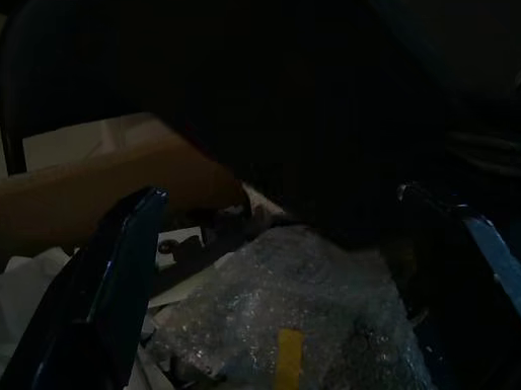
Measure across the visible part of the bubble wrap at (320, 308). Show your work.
Real span ~ 18.6 cm
Opposite edges: (174, 308), (403, 308)
Span in the image = 403 - 174 = 229 px
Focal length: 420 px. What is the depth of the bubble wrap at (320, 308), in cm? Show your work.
Depth = focal length * real span / span in the image = 420 * 18.6 / 229 = 34.1 cm
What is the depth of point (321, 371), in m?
0.284
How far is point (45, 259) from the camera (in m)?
0.427
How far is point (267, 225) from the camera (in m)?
0.476
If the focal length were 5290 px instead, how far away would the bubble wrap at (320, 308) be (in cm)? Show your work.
Depth = focal length * real span / span in the image = 5290 * 18.6 / 229 = 429.7 cm
